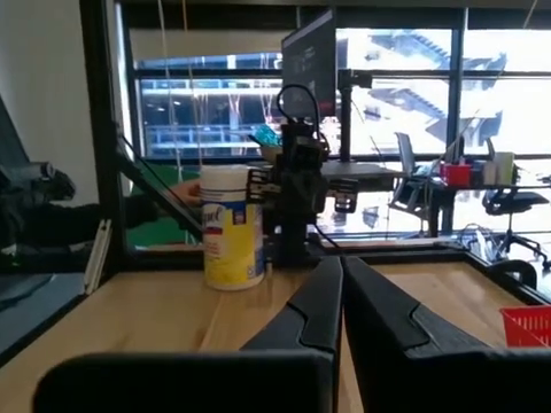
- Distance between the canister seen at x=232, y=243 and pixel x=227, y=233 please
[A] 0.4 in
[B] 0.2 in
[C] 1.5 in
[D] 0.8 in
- D
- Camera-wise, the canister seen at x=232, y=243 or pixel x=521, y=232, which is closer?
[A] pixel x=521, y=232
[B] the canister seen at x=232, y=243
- B
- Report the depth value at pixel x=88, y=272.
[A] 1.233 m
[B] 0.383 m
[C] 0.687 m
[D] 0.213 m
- C
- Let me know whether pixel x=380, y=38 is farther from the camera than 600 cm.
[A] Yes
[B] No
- B
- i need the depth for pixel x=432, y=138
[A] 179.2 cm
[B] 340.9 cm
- B
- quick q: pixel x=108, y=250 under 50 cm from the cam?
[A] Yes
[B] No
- B
